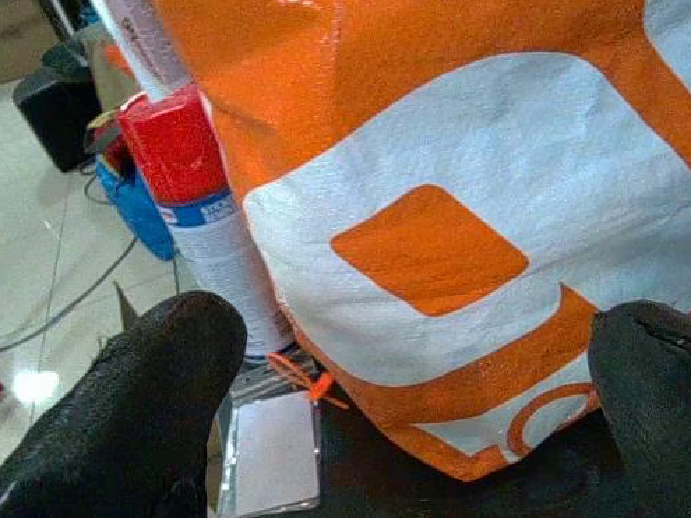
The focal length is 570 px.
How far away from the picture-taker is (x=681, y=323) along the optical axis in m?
0.081

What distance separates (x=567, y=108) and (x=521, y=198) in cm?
3.4

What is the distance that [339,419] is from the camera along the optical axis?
0.362 meters

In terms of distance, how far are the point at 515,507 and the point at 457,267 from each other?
0.546ft

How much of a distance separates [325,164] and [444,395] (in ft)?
0.404

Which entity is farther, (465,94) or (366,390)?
(366,390)

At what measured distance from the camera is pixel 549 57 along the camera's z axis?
0.185 meters

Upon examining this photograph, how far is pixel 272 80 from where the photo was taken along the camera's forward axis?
0.191 meters

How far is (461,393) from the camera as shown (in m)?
0.255

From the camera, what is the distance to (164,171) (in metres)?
0.294

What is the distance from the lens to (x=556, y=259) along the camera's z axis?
0.222 metres

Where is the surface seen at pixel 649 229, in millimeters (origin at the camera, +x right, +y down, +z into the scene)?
(127, -12, 231)

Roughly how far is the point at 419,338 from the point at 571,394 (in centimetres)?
9.7

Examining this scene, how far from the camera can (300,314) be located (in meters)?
0.248

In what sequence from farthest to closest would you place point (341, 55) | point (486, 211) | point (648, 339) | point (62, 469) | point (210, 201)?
point (210, 201) > point (486, 211) > point (341, 55) > point (648, 339) > point (62, 469)

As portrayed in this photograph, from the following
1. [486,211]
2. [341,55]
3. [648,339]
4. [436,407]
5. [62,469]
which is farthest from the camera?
[436,407]

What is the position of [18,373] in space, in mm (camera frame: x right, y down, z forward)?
(-731, 258, 1282)

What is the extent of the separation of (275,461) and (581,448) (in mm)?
182

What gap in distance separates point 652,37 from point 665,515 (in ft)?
0.560

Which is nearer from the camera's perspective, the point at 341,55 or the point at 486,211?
the point at 341,55

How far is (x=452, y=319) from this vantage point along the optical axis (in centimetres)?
22.8

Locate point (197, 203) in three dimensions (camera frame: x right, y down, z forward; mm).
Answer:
(-79, -30, 309)

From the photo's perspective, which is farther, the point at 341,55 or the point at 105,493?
the point at 341,55
